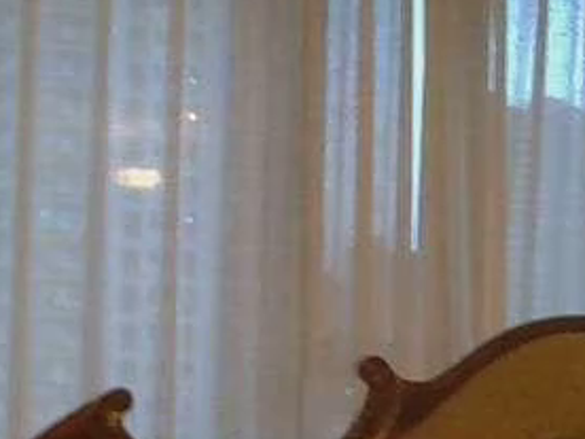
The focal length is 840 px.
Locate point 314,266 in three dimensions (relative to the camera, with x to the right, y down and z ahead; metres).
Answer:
(0.067, 0.142, 2.466)

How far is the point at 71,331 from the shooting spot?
90.71 inches

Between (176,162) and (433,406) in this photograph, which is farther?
(176,162)

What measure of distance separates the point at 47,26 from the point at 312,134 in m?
0.789

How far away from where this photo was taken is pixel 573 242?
8.732ft

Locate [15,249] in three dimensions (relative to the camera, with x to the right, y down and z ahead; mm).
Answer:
(-752, 86, 2302)

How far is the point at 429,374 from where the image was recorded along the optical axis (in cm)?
250.0

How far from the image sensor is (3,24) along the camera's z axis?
2371 millimetres

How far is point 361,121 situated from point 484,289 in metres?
0.639

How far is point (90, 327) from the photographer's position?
2315mm

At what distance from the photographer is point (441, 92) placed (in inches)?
103.54

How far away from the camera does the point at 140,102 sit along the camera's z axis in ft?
7.940

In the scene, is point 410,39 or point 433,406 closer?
point 433,406

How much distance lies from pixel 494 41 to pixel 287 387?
1.259 meters

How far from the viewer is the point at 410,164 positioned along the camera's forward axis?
2567 millimetres

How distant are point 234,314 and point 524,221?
96.9cm

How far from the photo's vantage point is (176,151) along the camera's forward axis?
95.44 inches

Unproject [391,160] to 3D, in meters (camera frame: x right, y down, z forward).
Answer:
(0.298, -0.172, 2.555)

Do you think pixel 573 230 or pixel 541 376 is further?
pixel 573 230

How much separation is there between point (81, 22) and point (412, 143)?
3.306ft

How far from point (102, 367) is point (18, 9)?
3.292ft
